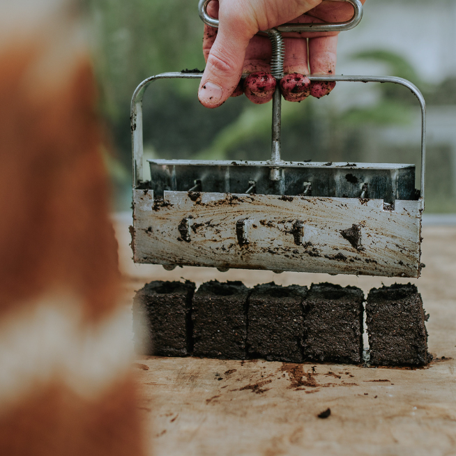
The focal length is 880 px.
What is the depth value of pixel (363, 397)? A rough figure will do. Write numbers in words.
Five hundred forty-eight millimetres
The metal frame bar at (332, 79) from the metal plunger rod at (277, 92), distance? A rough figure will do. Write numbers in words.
Forty millimetres
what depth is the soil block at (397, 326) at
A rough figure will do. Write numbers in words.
Five hundred ninety-one millimetres
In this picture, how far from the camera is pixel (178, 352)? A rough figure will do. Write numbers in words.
Six hundred fourteen millimetres
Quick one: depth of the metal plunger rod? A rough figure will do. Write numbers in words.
Six hundred twenty millimetres
